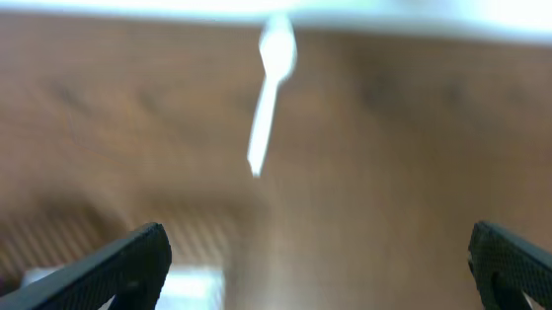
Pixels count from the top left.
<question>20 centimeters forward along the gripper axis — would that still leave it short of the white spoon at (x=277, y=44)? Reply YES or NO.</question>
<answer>YES</answer>
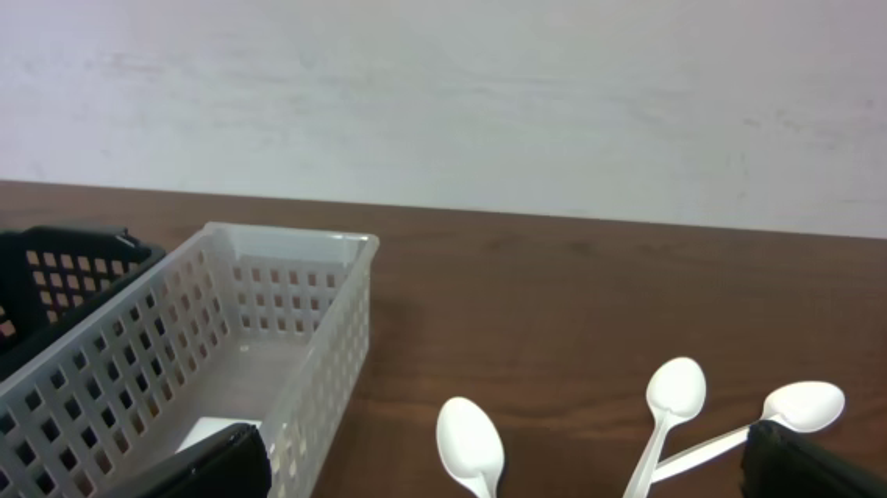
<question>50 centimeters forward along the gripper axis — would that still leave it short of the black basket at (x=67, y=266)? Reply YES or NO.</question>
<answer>NO</answer>
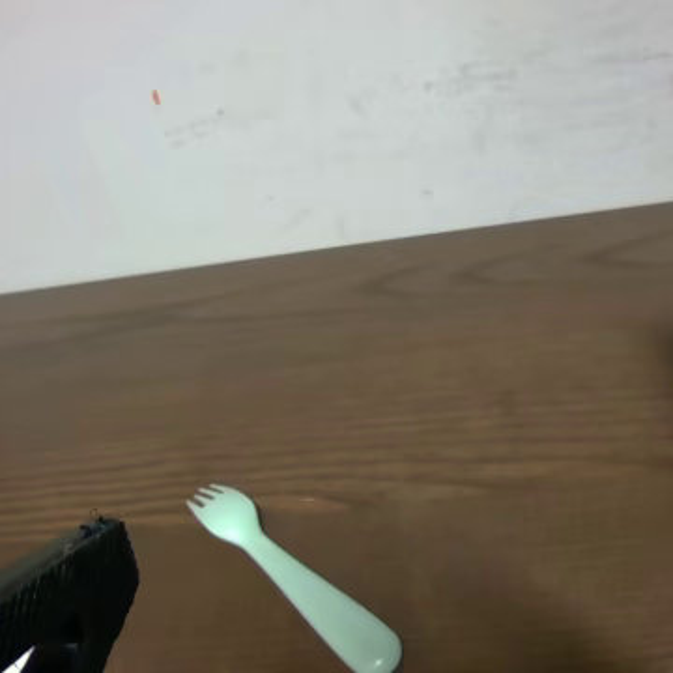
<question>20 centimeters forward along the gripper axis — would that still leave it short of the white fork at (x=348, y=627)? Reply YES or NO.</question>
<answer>NO</answer>
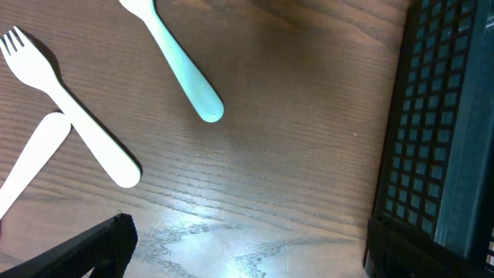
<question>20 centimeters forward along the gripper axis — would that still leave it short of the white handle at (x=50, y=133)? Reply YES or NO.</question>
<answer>NO</answer>
